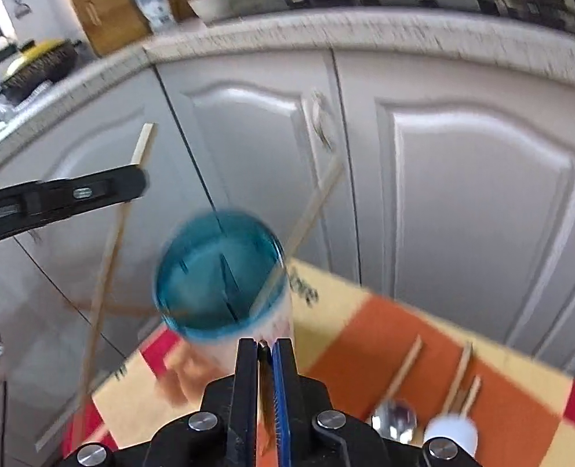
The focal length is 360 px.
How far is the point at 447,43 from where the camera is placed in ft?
1.141

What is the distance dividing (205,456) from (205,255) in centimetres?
28.5

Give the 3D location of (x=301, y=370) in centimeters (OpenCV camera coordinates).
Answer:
(1.6, 14.0, 34.8)

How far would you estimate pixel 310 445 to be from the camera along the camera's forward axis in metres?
0.072

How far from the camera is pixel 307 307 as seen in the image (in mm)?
405

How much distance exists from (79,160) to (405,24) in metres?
0.640

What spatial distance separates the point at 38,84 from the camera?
0.722 m

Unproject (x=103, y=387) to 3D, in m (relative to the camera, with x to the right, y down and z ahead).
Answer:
(-0.223, 0.187, 0.366)

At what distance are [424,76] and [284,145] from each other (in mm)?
316

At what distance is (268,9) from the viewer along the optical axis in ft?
1.898

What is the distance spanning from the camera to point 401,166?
0.546 m

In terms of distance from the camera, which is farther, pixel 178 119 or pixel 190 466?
pixel 178 119

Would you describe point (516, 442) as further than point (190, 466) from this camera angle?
Yes

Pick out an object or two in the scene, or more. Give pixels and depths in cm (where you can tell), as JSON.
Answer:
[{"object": "white spoon", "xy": [450, 431]}, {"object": "metal spoon", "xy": [395, 419], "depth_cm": 27.2}, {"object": "thin brown chopstick", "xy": [266, 399]}, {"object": "cup", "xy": [221, 277], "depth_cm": 34.7}]

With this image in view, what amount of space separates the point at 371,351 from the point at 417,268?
37.2 cm

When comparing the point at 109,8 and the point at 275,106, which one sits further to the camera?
the point at 109,8

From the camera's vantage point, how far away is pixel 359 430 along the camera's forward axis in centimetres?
7.5

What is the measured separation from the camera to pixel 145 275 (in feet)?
2.838
